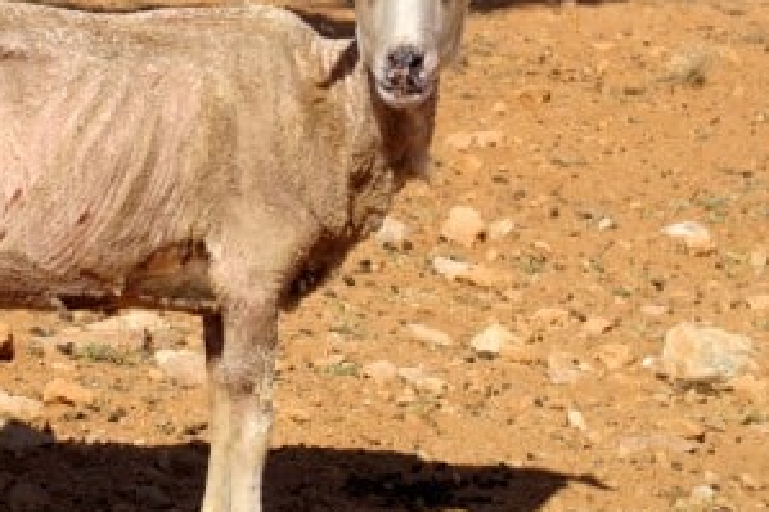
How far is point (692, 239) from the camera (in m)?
9.92
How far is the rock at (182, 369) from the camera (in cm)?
778.5
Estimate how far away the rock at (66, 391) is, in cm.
737.5
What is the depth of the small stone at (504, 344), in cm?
835.2
